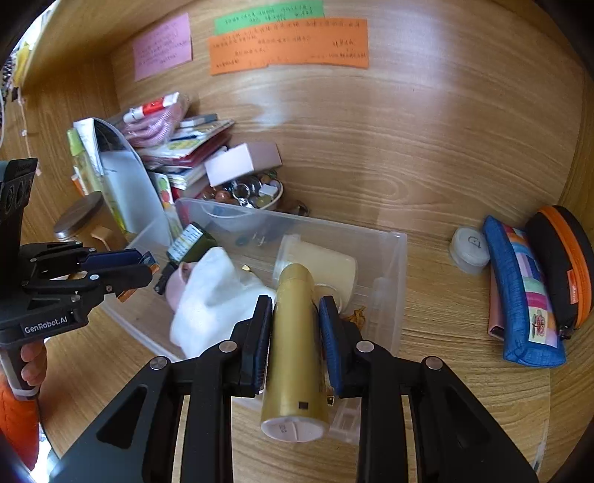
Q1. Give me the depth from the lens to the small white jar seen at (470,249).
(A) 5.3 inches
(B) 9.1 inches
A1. (B)

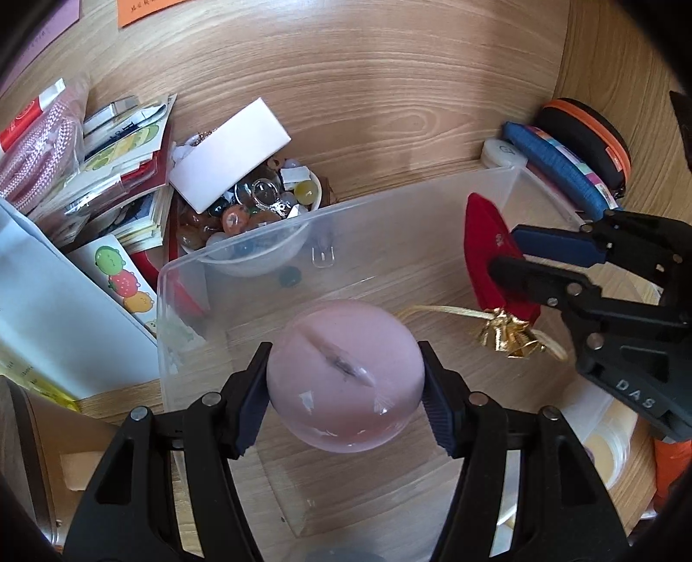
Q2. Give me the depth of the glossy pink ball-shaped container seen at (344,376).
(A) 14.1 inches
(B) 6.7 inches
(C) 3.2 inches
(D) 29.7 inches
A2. (C)

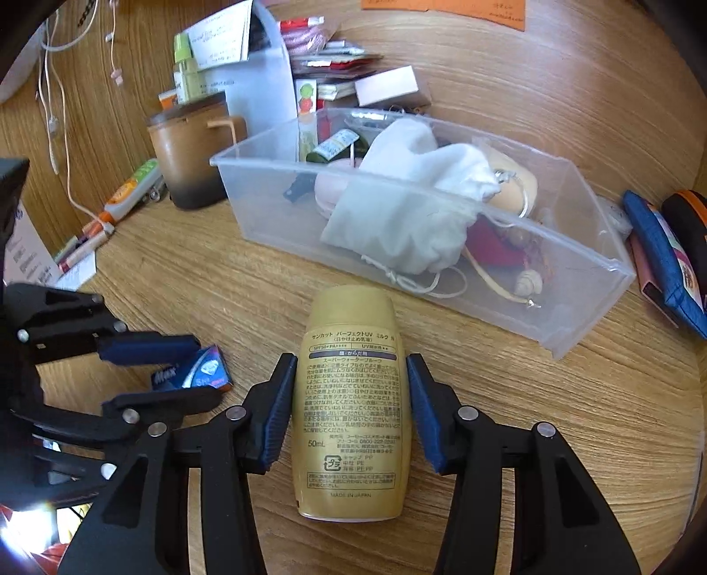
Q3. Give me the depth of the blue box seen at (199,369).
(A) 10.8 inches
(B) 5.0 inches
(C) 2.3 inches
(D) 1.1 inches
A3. (B)

